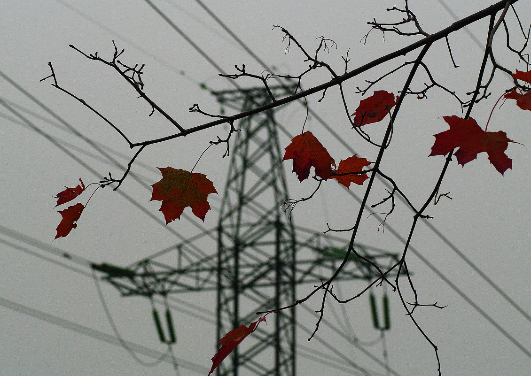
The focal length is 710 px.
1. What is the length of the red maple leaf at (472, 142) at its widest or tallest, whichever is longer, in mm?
Around 120 millimetres
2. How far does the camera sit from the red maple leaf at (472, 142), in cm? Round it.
Around 105 centimetres
